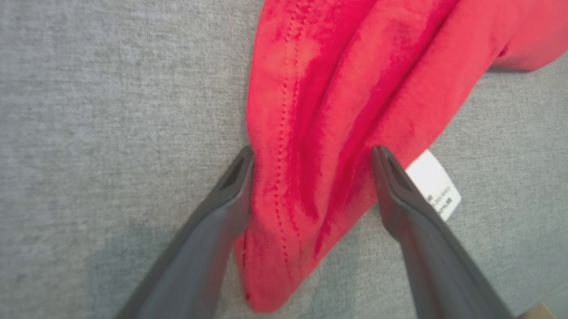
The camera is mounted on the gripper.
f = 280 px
1. depth of the point at (98, 303)
Say it as you would aloud.
Nine centimetres.
2. Depth reading at the point at (221, 57)? Say it as you would aloud.
Ten centimetres.
3. I'd like to know the distance between the point at (4, 170) and the point at (307, 5). Say it as you would aloud.
Eleven centimetres.
